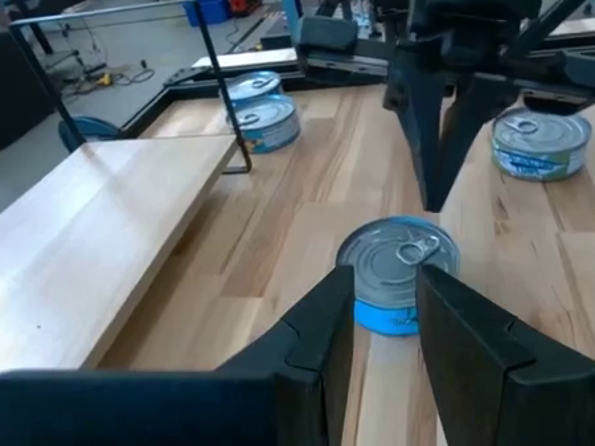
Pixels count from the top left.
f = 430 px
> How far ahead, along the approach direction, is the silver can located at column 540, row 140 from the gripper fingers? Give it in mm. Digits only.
283
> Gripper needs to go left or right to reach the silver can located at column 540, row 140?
right
